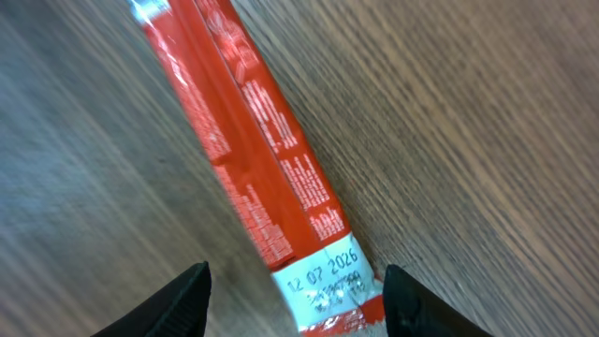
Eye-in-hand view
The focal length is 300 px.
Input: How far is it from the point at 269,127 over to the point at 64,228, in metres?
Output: Best guess: 0.079m.
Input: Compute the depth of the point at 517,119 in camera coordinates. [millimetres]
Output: Around 104mm.
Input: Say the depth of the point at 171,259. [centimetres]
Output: I'd estimate 10.4cm.
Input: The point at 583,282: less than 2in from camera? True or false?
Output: false
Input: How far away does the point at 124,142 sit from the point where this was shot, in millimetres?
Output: Depth: 102mm.
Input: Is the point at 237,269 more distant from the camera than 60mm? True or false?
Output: true
